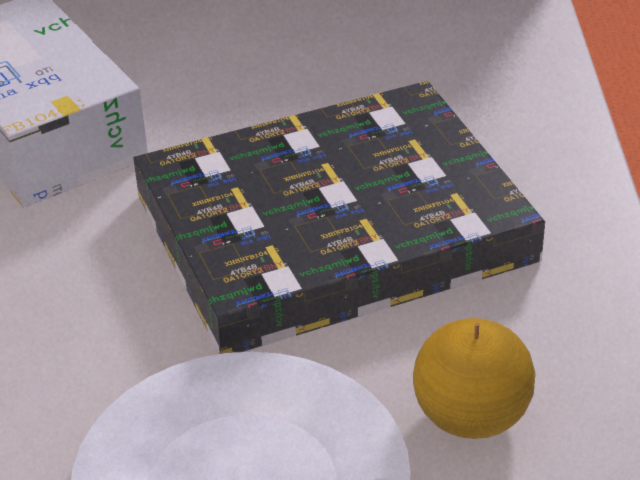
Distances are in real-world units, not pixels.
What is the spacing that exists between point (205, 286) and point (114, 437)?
11.4cm

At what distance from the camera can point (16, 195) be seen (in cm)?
102.5

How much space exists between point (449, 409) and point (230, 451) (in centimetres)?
12.8

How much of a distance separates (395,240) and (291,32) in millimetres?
311

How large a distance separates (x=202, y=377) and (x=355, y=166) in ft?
0.648

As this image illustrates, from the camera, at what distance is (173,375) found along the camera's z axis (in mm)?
876

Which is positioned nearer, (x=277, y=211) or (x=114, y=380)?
(x=114, y=380)

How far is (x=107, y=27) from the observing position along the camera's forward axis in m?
1.198

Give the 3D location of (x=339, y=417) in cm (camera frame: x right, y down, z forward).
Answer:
(1.1, 10.2, 85.2)

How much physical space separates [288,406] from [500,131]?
1.031 ft

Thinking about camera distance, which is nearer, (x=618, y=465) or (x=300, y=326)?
(x=618, y=465)

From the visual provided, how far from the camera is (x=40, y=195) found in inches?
40.35

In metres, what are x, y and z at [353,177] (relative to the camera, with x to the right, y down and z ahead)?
(0.022, -0.041, 0.982)

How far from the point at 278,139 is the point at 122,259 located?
136 mm

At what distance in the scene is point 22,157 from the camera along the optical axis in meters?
0.998

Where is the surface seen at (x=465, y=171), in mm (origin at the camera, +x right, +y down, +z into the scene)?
(97, -46, 984)

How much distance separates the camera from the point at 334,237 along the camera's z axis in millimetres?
936

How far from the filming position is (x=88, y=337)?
0.924 meters

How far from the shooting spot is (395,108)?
104.1 cm

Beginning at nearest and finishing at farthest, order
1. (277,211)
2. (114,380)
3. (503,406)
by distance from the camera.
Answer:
(503,406) < (114,380) < (277,211)

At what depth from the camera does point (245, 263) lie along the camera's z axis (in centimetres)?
91.9

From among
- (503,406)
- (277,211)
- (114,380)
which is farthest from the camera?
(277,211)

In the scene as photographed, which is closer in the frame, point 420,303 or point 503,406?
point 503,406
